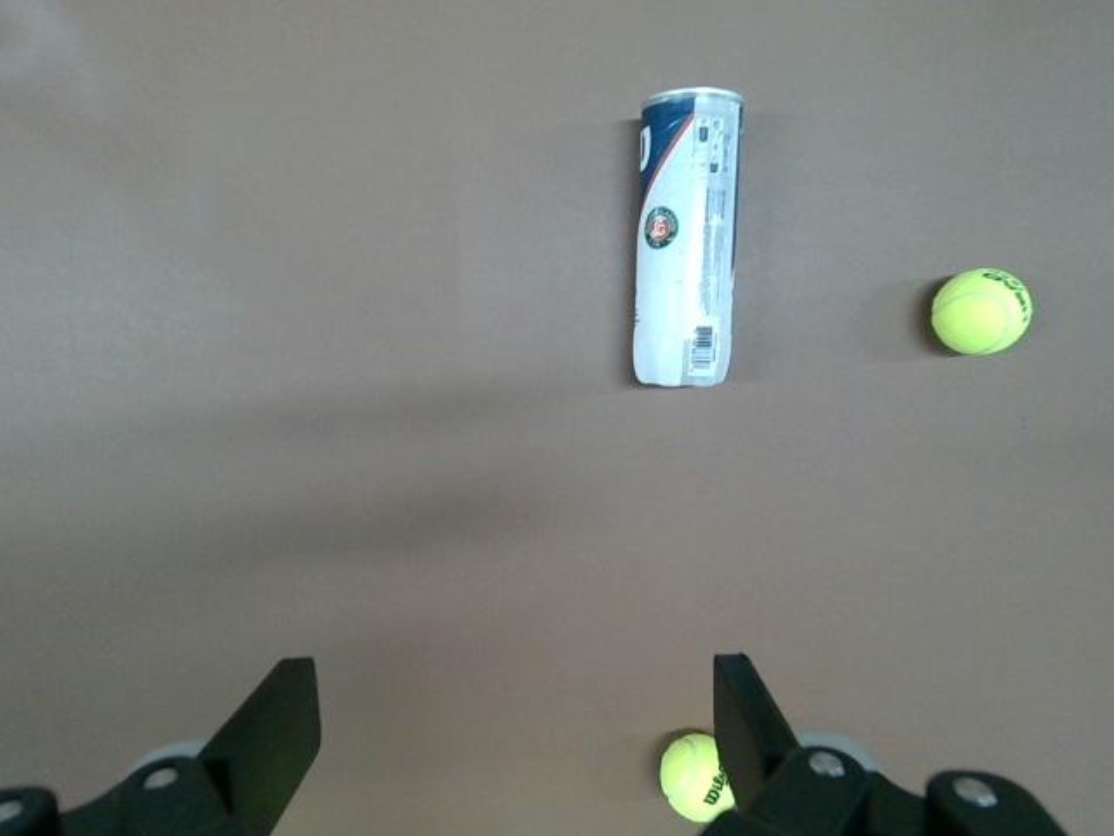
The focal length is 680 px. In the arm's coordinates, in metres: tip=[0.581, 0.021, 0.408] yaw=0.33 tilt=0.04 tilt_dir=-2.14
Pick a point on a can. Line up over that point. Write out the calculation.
Can: pixel (690, 143)
Spot straight below the gripper: (557, 423)
Gap right in the picture ~ 0.098 m
Gap up in the picture ~ 0.209 m
Picture right, in the arm's axes = (cos(yaw), sin(yaw)) = (cos(0.33), sin(0.33)) = (0.946, 0.324)
Picture up, in the arm's axes = (-sin(yaw), cos(yaw)) = (-0.324, 0.946)
Move = gap right * picture right + gap up * picture up = 0.098 * (0.946, 0.324) + 0.209 * (-0.324, 0.946) = (0.025, 0.229) m
New position = tip + move = (0.581, 0.021) + (0.025, 0.229) = (0.606, 0.250) m
Length of the move = sqrt(0.025**2 + 0.229**2) = 0.230 m
Lined up already (within 0.02 m)? 0.230 >= 0.02, so no
